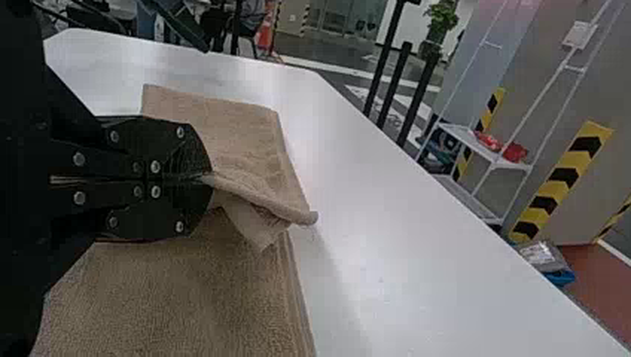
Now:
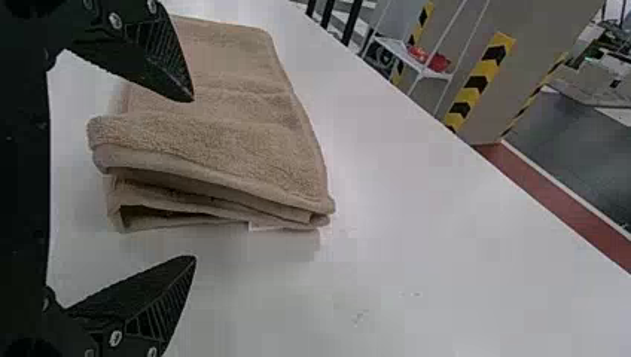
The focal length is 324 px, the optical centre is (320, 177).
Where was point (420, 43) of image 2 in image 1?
[489, 131]
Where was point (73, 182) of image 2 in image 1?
out of view
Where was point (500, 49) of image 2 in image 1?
[593, 140]
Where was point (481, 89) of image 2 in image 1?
[570, 183]
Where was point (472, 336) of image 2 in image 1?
out of view
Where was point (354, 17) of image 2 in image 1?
[418, 101]
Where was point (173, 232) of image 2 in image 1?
out of view
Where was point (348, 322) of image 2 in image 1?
out of view
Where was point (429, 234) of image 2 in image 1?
out of view
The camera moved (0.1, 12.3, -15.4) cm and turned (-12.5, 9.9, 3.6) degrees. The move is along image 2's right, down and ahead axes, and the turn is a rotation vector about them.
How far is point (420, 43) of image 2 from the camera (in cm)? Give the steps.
In image 1: (489, 131)
Lens distortion: small
Corrected for the turn = (489, 131) rotated by (12.5, -9.9, -3.6) degrees = (425, 52)
Parallax in y = 52 − 43 = 9 px, too small to triangulate
Estimated depth ≈ 240.0 cm
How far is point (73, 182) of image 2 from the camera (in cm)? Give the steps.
In image 1: out of view, so can't triangulate
Estimated depth ≈ 22.7 cm
